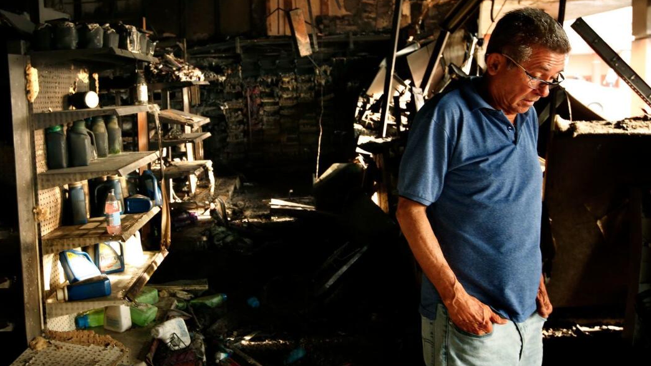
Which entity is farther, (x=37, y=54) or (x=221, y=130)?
(x=221, y=130)

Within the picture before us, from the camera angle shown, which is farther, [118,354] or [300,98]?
[300,98]

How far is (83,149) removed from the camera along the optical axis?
3265mm

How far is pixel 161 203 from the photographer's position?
170 inches

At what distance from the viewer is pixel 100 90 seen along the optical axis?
595 cm

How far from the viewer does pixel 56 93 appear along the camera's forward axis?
3336 millimetres

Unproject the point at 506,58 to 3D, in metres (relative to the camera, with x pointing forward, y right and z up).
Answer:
(1.79, 0.59, 0.41)

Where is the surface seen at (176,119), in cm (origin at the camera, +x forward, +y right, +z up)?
(596, -164, 70)

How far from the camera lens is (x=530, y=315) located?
193cm

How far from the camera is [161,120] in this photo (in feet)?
19.5

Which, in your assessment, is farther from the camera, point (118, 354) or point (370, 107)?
point (370, 107)

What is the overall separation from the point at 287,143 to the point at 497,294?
9.60 metres

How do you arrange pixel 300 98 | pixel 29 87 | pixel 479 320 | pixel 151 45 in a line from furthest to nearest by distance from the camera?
pixel 300 98
pixel 151 45
pixel 29 87
pixel 479 320

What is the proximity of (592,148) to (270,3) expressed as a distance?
852 cm

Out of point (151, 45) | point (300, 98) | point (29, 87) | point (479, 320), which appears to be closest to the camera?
point (479, 320)

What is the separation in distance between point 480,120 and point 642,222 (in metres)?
1.83

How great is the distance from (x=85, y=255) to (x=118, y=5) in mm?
8654

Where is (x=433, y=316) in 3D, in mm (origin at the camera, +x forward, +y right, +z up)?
(1865, 366, -450)

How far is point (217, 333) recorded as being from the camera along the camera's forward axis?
4.13m

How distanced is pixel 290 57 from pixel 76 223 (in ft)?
26.4

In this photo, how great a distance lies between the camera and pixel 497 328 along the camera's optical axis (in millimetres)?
1798

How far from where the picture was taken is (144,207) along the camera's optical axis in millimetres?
3889

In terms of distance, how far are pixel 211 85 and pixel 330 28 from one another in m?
2.63
